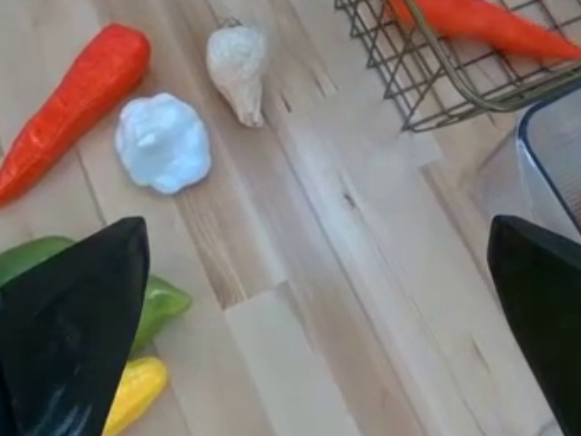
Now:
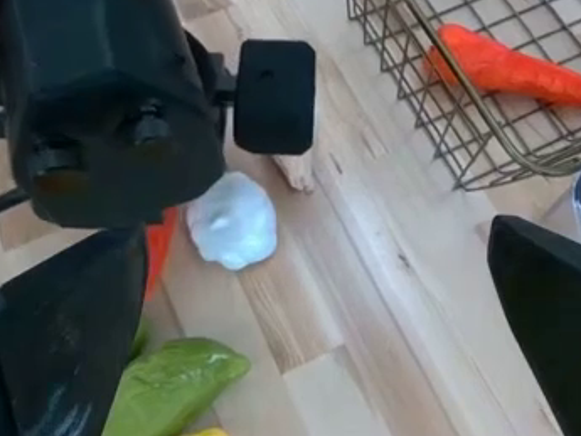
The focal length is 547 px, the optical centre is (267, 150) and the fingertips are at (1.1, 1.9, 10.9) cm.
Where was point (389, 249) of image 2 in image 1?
[335, 189]
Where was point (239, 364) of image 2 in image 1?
[180, 300]
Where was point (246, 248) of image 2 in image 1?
[179, 169]
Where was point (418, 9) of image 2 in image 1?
out of view
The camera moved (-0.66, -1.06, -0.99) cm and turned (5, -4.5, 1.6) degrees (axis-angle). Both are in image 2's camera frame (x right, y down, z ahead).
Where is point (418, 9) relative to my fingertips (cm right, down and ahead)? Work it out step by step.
Same point in image 1: out of view, so can't triangulate
Estimated depth: about 29.9 cm
Right of the camera = (x - centre x) * depth / focal length = (418 - 267) * 29.9 / 547 = 8.3 cm
Down from the camera = (y - centre y) * depth / focal length = (9 - 150) * 29.9 / 547 = -7.7 cm
Offset = (right, down, depth) - fingertips = (8.3, -7.7, 29.9) - (1.1, 1.9, 10.9) = (7.2, -9.6, 19.0) cm
Between the fingers? no
